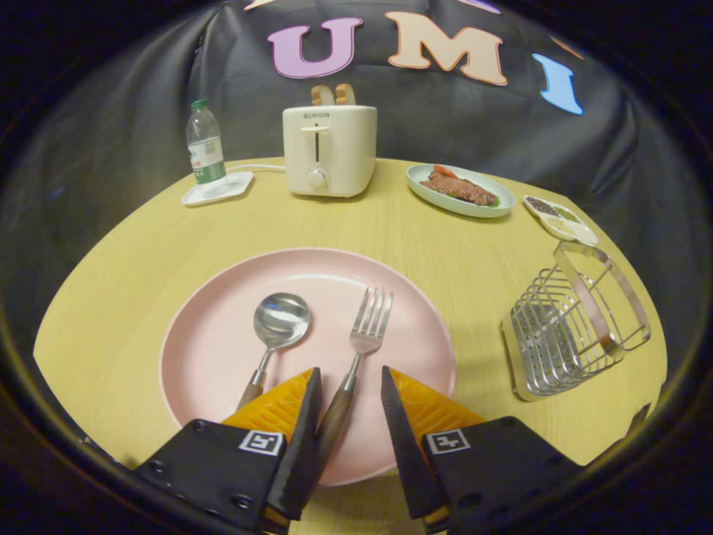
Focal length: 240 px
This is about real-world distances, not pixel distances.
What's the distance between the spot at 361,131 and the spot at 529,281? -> 0.314 m
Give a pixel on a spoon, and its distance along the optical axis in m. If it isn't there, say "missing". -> 274,336, 0.172 m
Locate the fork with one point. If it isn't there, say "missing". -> 358,349
